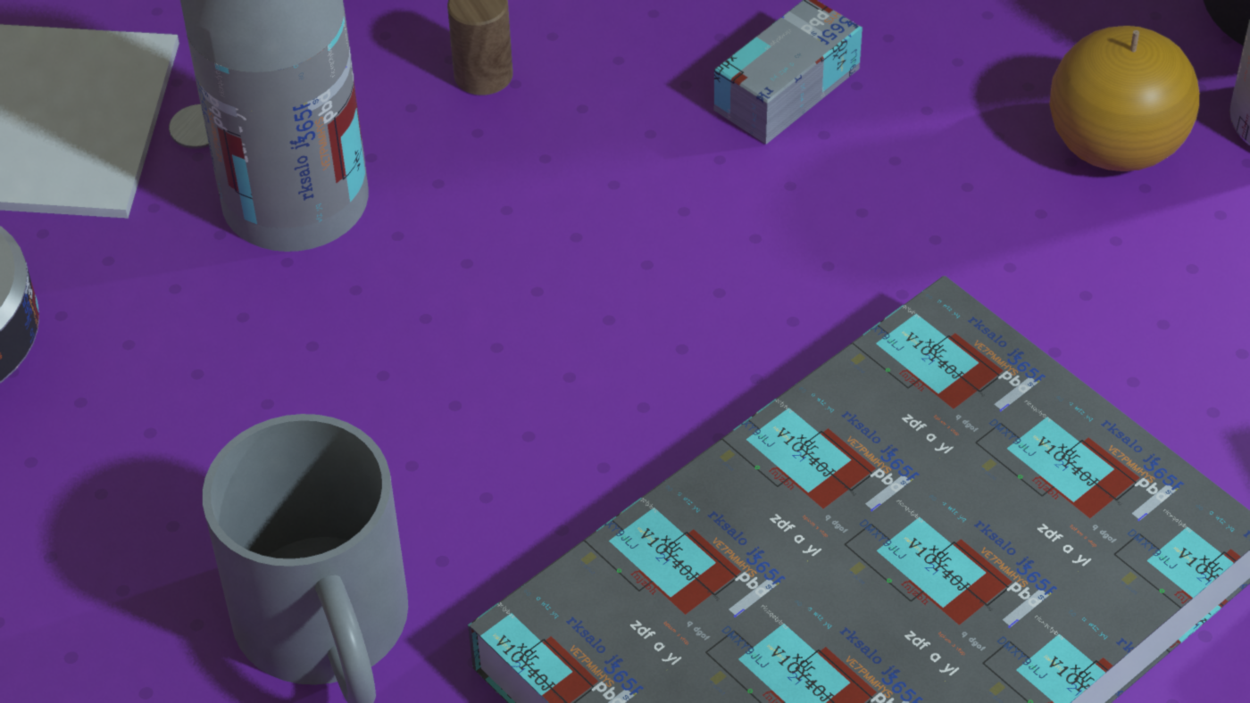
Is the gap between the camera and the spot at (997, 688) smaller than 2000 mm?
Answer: Yes
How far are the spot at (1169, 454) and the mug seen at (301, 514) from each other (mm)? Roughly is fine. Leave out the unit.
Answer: 331
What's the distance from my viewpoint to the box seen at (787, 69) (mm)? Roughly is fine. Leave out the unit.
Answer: 1150
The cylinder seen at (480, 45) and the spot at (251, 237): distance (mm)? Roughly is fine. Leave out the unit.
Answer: 132
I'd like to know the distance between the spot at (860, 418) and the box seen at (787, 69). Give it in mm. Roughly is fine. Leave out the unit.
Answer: 195
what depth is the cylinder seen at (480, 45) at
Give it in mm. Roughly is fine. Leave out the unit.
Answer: 1156
